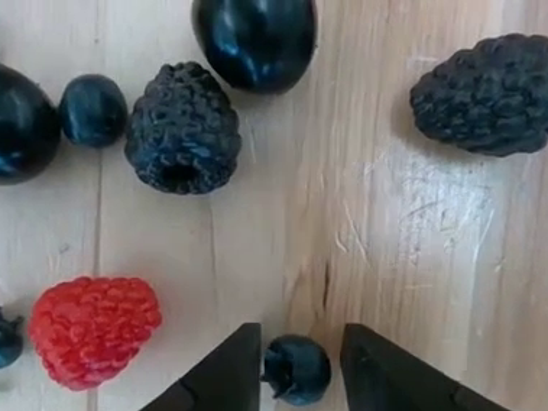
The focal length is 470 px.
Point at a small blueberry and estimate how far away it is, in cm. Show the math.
Location: (297, 369)
Opposite edges: (294, 404), (299, 336)
Size in pixels = √((299 − 294)² + (404 − 336)²) = 68 px
Physical size ≈ 1.5 cm
Depth = focal length × physical size ÷ size in pixels = 470 × 1.5 ÷ 68 = 10.4 cm
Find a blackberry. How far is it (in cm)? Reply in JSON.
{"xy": [180, 128], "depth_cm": 8.6}
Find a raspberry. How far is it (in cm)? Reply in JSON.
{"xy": [93, 332], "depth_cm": 9.3}
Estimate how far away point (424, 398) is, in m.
0.069
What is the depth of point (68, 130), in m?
0.096
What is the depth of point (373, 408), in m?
0.085
